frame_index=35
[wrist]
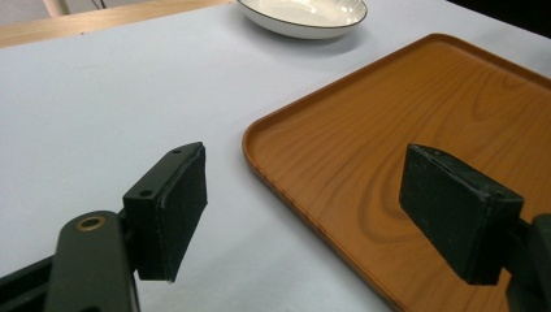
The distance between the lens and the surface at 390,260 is 17.1 cm.
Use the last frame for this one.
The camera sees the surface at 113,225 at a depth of 6.6 cm.
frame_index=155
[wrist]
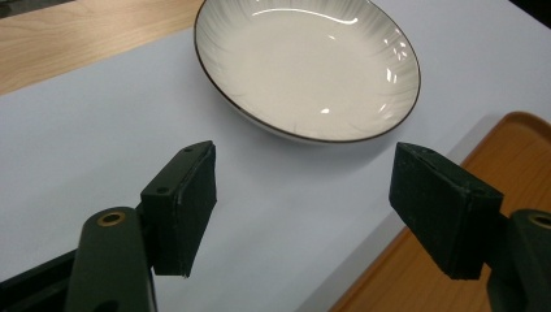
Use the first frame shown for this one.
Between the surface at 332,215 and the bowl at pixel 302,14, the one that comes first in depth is the surface at 332,215.
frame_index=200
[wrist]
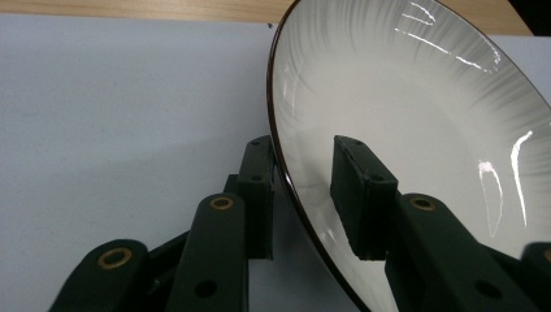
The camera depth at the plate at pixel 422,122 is 15.8 cm.
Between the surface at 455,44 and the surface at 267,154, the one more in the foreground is the surface at 267,154.
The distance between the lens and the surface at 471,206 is 14.5 cm.
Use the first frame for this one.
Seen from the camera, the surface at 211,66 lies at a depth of 29.4 cm.
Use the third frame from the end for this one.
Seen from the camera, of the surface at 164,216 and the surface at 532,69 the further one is the surface at 532,69.
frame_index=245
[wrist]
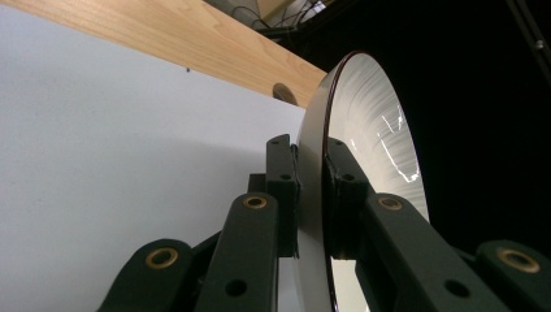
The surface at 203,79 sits 20.8 cm from the camera.
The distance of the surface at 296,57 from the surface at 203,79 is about 23.1 cm.
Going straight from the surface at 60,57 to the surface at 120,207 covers 8.0 cm.
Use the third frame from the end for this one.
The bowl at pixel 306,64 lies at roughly 24.6 cm from the camera.
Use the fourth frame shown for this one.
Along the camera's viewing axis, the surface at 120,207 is 13.7 cm out.
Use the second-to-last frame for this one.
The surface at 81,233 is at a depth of 8.3 cm.
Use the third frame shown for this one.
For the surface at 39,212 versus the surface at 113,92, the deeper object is the surface at 113,92.
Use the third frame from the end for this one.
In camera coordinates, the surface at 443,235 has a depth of 7.7 cm.
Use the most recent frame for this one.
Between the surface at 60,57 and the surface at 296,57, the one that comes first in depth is the surface at 60,57.
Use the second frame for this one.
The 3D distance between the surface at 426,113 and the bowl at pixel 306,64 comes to 11.8 cm.
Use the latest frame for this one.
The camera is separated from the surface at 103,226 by 12.9 cm.
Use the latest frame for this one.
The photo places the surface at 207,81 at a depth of 21.1 cm.
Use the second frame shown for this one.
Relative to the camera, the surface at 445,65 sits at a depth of 29.3 cm.
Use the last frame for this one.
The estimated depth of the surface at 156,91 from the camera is 17.4 cm.
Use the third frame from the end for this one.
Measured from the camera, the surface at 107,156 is 17.9 cm away.
